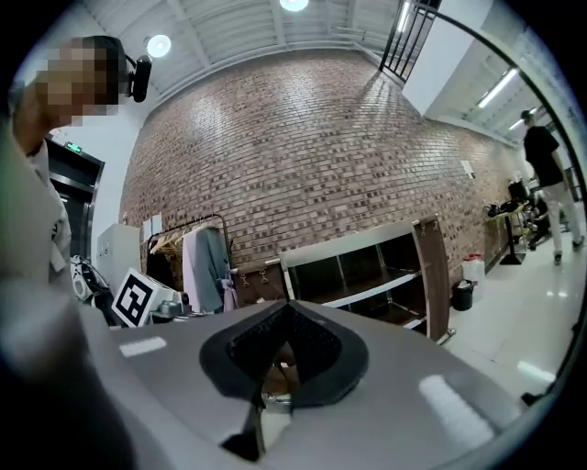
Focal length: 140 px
How much distance separates the camera from the spot at pixel (367, 118)? Roughly is fine. Tell me briefly. Depth: 4 feet.
Camera-to-spot at pixel (359, 151) range? Roughly is fine. Tell me briefly. About 4 feet.
Depth reading at the spot at pixel (316, 258)? Roughly is fine. Answer in a sentence. The depth is 2 feet.
How far does the spot at pixel (359, 151) sit from the spot at pixel (252, 193)? Roughly is fine. Tell me briefly. Just about 4 feet.
How far off is the spot at pixel (252, 193) from whoever took this picture? Roughly is fine. Tell me briefly. Roughly 4 feet.
Does the spot at pixel (249, 143) fall at a range of less than 2.8 feet from the camera? True or false? false
The spot at pixel (367, 118) to the spot at pixel (316, 258), how far? Roughly is fine. Tell me briefly. About 6 feet, straight-line.
Are the camera and the spot at pixel (191, 166) less than 3 feet apart? True or false? false
